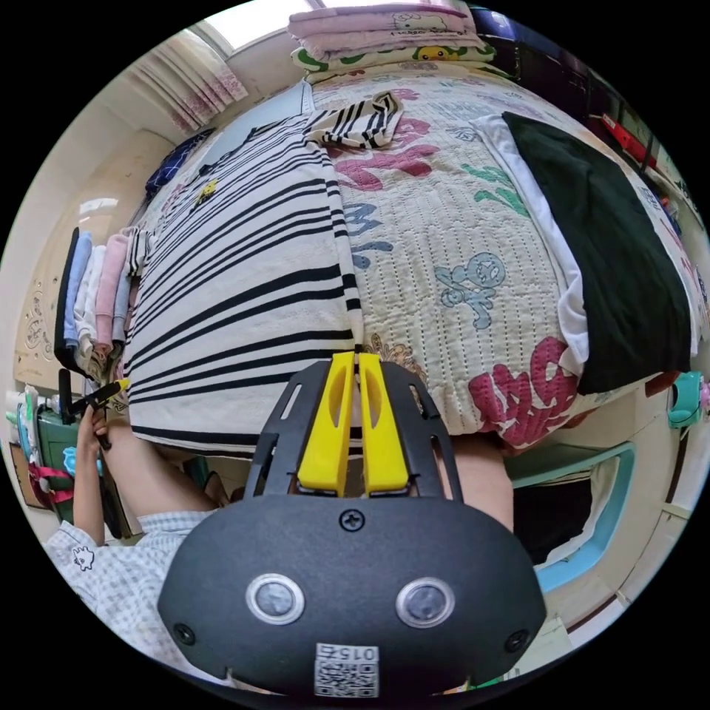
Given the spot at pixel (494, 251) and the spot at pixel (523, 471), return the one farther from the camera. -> The spot at pixel (523, 471) is the farther one.
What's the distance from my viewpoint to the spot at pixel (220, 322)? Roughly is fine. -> Depth: 27 cm.
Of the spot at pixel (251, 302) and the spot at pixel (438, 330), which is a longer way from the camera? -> That's the spot at pixel (251, 302).
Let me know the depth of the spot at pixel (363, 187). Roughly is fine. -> 26 cm.
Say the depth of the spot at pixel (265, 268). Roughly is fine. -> Maybe 26 cm.
